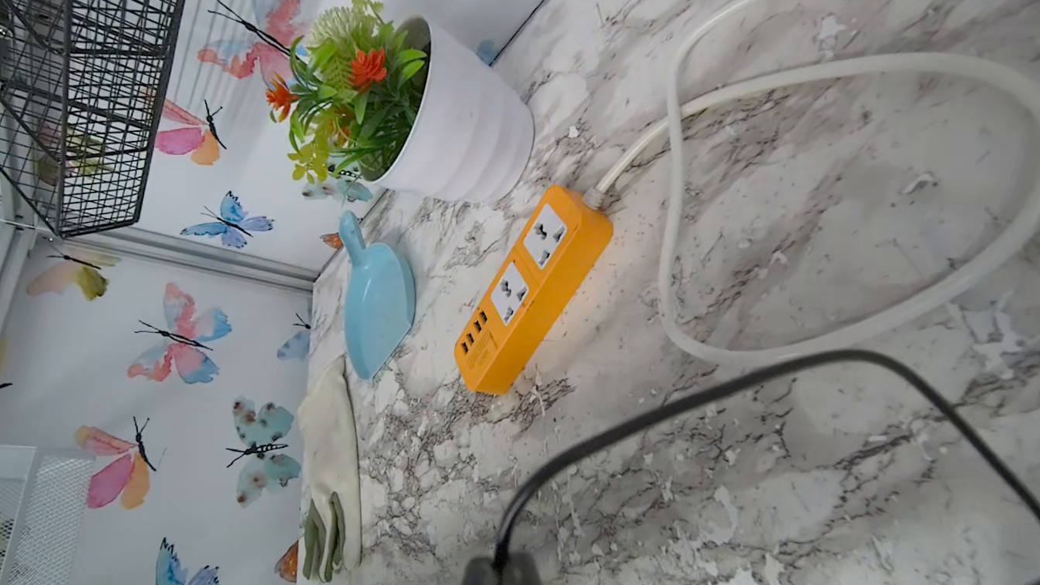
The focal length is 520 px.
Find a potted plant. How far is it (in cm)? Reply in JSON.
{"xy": [402, 115], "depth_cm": 39.8}
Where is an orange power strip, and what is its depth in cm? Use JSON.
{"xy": [561, 243], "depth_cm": 34.7}
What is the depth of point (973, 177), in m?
0.205
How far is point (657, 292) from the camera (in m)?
0.313
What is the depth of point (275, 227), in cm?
79.6
